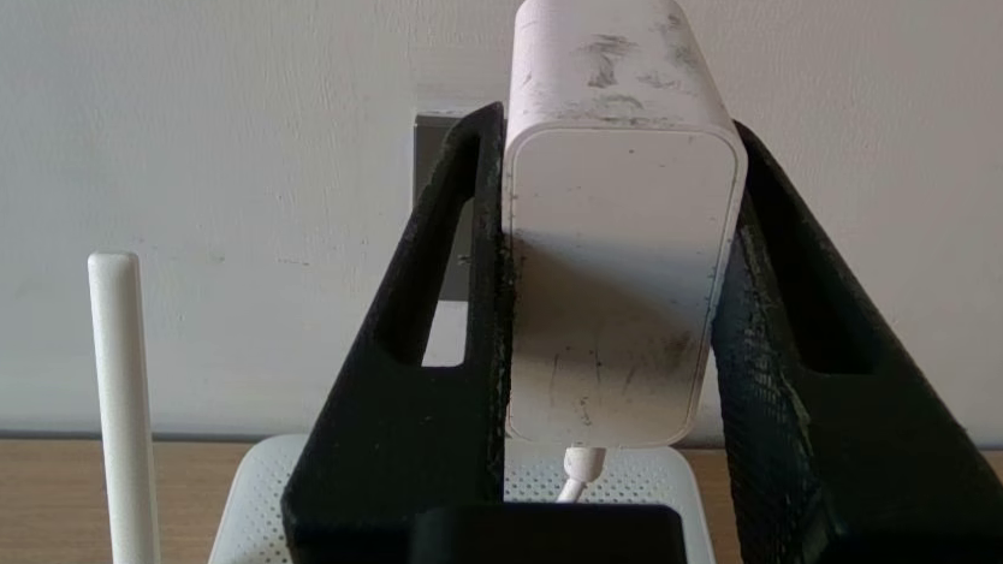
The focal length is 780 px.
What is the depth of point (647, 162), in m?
0.093
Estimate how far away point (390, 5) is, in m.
0.276
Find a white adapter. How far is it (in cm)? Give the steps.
Position in the image: (625, 155)
Edge pixels: (503, 213), (734, 227)
Size in pixels = √((734 − 503)² + (227 − 213)²) = 231 px
Actual size ≈ 2.9 cm
Depth = focal length × actual size / size in pixels = 780 × 2.9 / 231 = 9.8 cm
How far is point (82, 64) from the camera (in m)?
0.275
